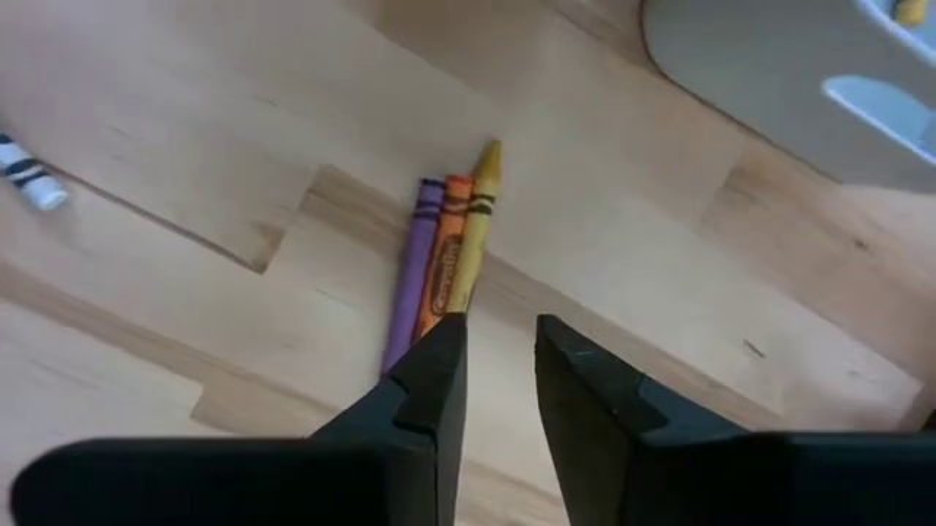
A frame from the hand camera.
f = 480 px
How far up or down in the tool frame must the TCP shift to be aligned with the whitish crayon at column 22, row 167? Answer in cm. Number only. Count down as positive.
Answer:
-3.3
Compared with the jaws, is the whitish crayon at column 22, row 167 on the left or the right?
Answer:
left
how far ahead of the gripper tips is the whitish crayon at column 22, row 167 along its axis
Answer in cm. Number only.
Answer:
4.0
